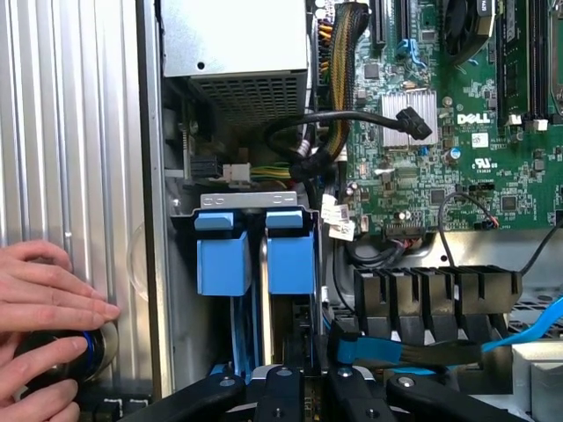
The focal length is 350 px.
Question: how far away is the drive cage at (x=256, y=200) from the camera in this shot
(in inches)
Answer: Roughly 6.2 inches from the viewpoint.

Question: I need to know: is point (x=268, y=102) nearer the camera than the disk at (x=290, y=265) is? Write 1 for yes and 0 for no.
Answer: 0

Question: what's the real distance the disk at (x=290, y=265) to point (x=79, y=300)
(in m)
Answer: I'd say 0.231 meters.

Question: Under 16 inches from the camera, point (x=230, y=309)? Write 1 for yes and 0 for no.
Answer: 1

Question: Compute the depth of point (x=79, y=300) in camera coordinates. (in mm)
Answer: Around 296 millimeters.

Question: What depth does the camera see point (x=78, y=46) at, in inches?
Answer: 12.7 inches, roughly.

